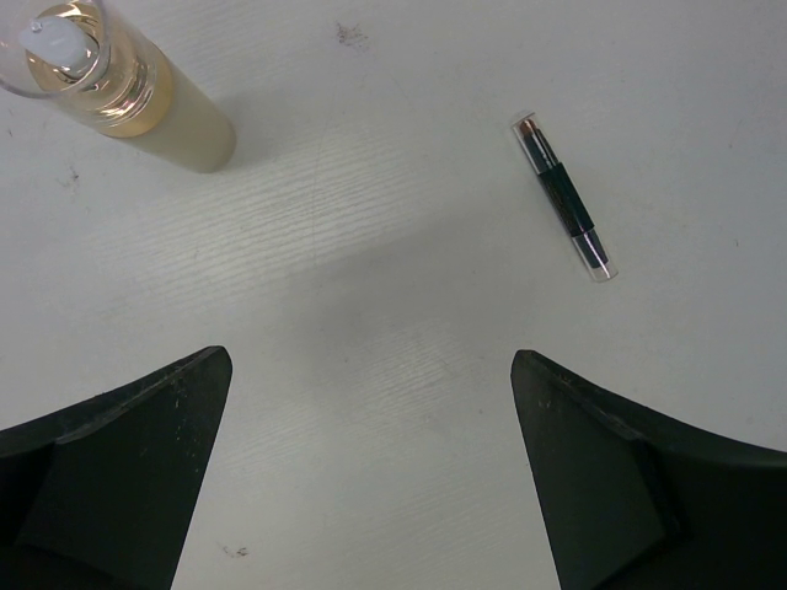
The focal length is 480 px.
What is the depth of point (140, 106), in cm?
17.7
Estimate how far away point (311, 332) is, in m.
0.32
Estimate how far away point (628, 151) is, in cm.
32.3
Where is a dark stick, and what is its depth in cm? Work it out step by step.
Location: (563, 197)
Opposite edges: (521, 118), (608, 279)
Span in pixels = √((608 - 521)² + (279 - 118)²) = 183 px
Physical span ≈ 12.4 cm
Depth = focal length × physical span / span in pixels = 480 × 12.4 / 183 = 32.5 cm
